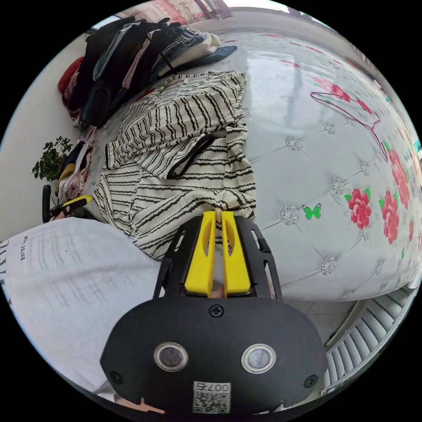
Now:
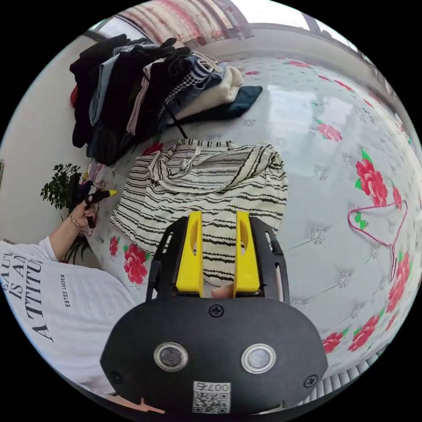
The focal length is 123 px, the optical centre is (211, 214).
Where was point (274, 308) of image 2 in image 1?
on the gripper
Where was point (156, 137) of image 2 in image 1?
[147, 87]
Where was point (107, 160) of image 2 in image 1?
[99, 121]
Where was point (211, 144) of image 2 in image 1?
[196, 75]
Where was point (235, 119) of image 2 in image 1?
[215, 63]
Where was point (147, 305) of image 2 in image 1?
on the gripper
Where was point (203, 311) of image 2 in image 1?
on the gripper
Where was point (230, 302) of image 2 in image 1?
on the gripper
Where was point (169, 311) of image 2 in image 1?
on the gripper
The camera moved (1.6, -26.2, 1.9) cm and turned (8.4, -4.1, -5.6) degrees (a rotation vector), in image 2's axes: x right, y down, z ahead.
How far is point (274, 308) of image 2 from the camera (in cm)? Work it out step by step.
Same point in image 1: it moves with the camera, so can't triangulate
Depth ~ 4.2 cm
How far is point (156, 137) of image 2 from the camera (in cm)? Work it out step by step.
Same point in image 1: (147, 87)
Lens distortion: too large to triangulate
Depth ~ 46.9 cm
